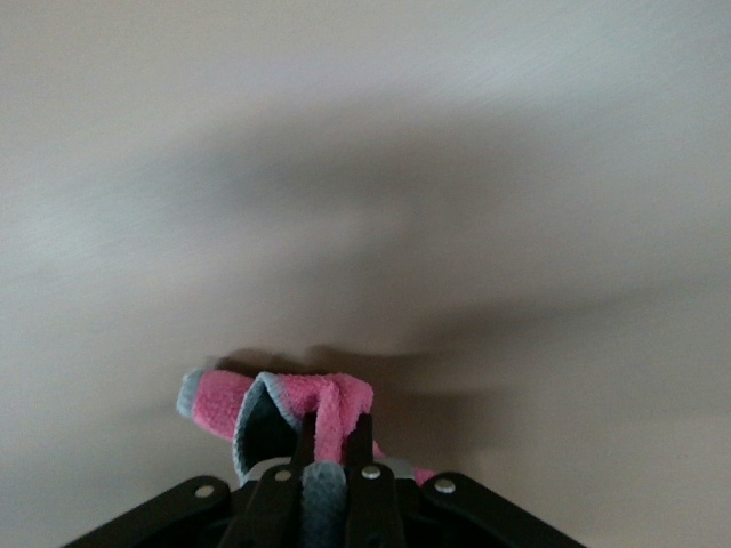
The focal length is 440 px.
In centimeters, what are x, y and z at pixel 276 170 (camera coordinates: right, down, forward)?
(-3.0, -3.5, 14.5)

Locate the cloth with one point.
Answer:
(286, 409)

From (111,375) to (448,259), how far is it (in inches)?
5.87

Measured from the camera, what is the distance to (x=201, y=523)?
0.339ft

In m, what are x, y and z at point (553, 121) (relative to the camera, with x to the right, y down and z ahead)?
(0.053, -0.044, 0.126)

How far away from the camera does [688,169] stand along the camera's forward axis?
4.85 inches

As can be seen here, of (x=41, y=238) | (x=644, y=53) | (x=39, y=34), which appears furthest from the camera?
(x=41, y=238)

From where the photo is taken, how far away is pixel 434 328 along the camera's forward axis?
15.3 centimetres

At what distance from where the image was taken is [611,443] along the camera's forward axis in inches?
6.03

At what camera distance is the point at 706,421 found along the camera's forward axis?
145 mm

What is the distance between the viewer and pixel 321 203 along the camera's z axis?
0.478ft

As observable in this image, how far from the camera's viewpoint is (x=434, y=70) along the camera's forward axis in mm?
127

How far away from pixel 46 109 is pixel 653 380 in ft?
0.74

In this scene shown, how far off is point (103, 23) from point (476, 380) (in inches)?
6.75

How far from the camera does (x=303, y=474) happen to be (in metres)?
0.12

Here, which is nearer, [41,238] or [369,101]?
[369,101]

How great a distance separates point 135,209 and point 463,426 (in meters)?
0.14

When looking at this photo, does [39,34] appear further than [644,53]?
Yes
